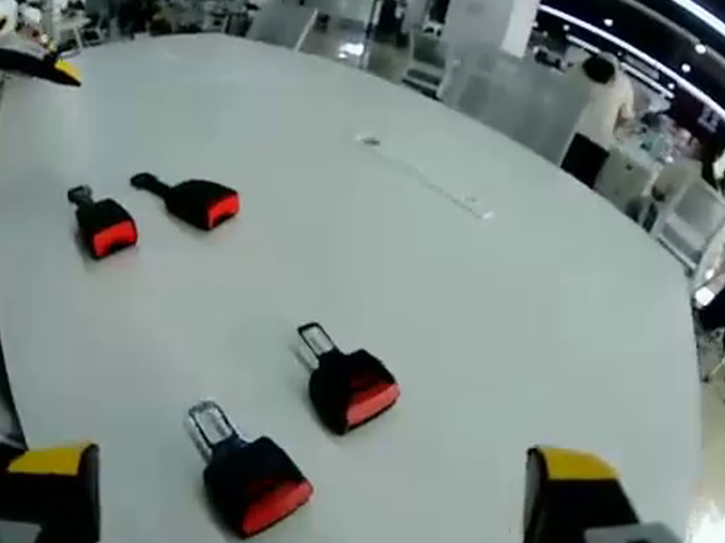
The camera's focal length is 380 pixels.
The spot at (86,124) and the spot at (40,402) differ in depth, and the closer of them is the spot at (40,402).
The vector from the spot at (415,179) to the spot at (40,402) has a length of 21.3 inches.
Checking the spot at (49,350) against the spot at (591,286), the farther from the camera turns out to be the spot at (591,286).
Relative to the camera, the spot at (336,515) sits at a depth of 7.5 inches.
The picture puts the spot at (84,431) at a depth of 6.8 inches.
